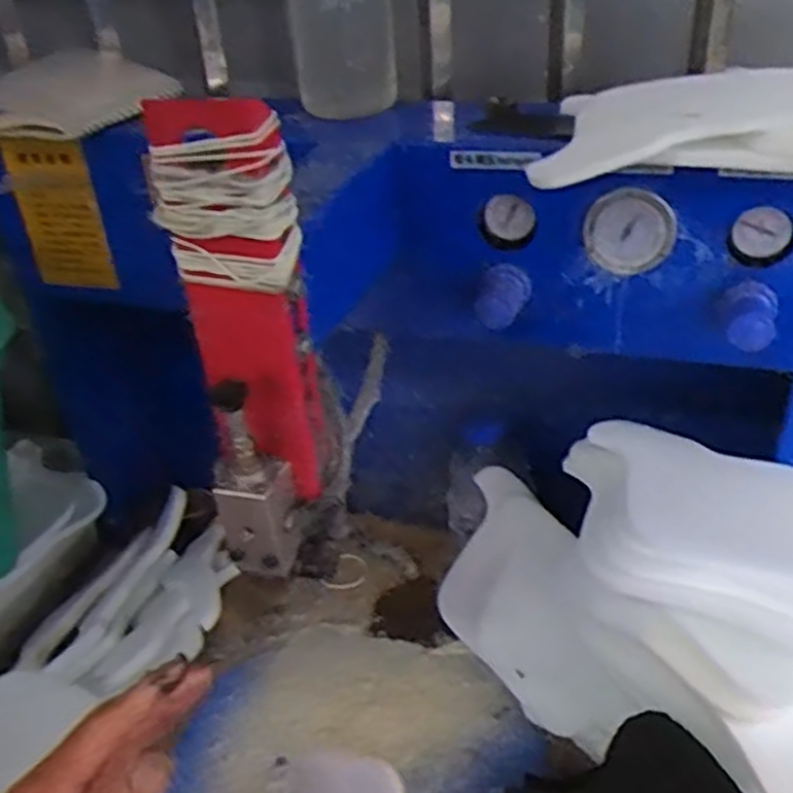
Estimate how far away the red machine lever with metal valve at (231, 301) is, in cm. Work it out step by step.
Edges: (210, 96), (273, 574)
Actual size ~ 25.9 cm
Size in the image = sqrt((273 - 210)**2 + (574 - 96)**2) = 482 px
Focal length ~ 810 px
Depth = focal length * actual size / size in the image = 810 * 25.9 / 482 = 43.5 cm
